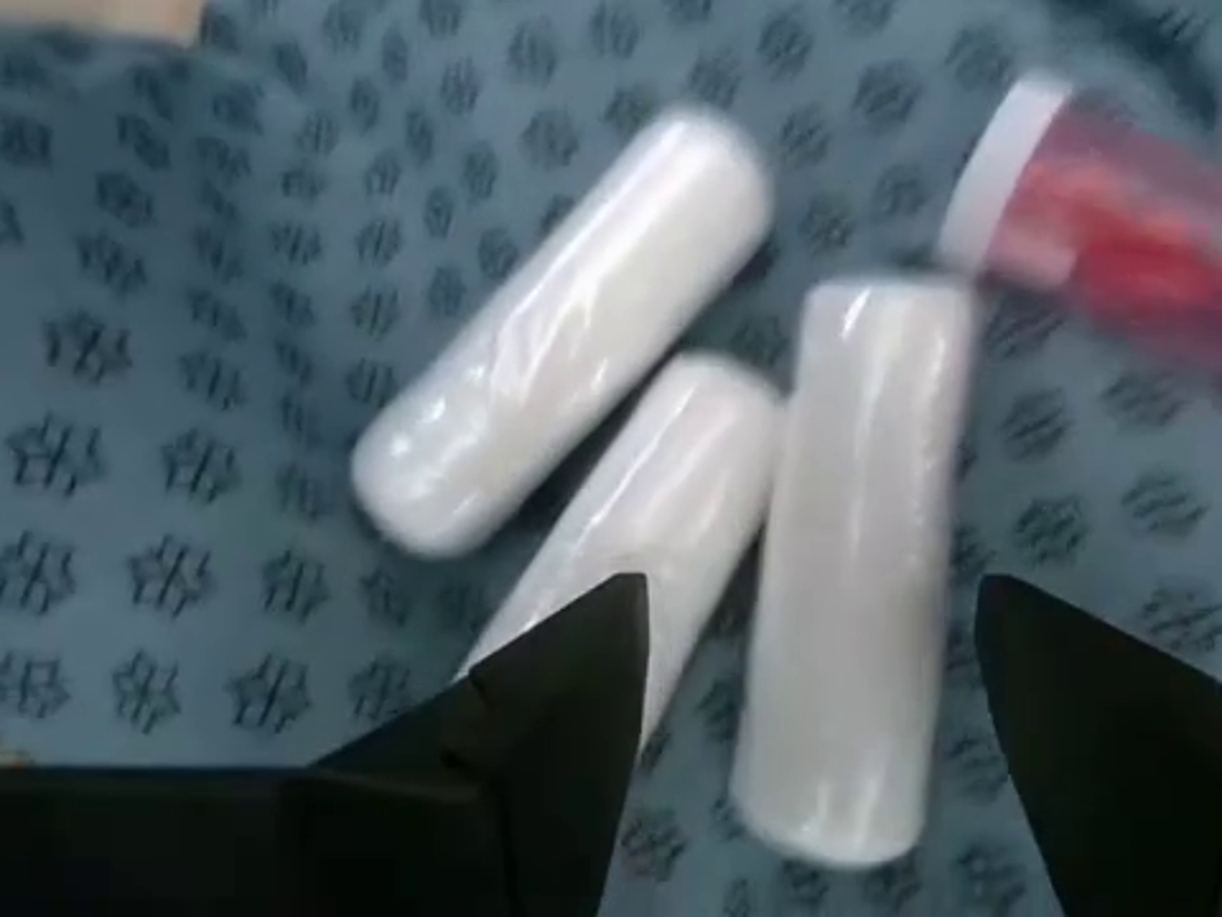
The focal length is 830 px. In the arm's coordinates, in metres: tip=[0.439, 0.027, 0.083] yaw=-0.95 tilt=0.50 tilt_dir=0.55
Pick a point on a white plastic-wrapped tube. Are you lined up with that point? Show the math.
White plastic-wrapped tube: at (663, 513)
Going straight down, the gripper lands at: (798, 608)
Gap right in the picture: about -0.020 m
Gap up in the picture: about 0.014 m
Picture right, in the arm's axes = (cos(yaw), sin(yaw)) = (cos(-0.95), sin(-0.95)) = (0.582, -0.813)
Picture up, in the arm's axes = (-sin(yaw), cos(yaw)) = (0.813, 0.582)
Move = gap right * picture right + gap up * picture up = -0.020 * (0.582, -0.813) + 0.014 * (0.813, 0.582) = (0.000, 0.024) m
New position = tip + move = (0.439, 0.027) + (0.000, 0.024) = (0.439, 0.051) m
Length of the move = sqrt(0.000^2 + 0.024^2) = 0.024 m
Lined up (within 0.02 m)? 0.024 >= 0.02, so no
